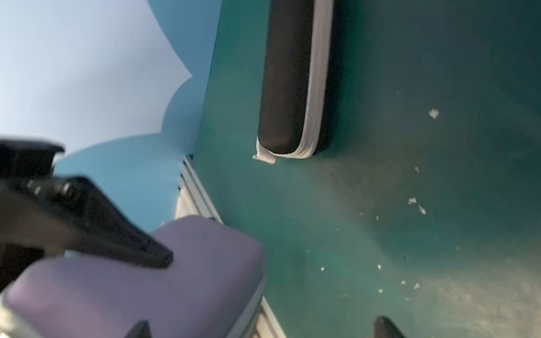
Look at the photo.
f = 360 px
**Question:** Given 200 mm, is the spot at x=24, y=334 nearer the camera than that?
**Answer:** Yes

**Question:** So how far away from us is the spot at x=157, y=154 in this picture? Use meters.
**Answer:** 0.754 m

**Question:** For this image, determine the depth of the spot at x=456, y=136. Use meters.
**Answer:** 0.231 m

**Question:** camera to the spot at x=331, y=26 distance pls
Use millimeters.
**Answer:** 337 mm

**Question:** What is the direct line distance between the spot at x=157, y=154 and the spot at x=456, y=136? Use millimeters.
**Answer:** 637 mm

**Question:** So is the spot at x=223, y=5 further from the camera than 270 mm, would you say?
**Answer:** Yes

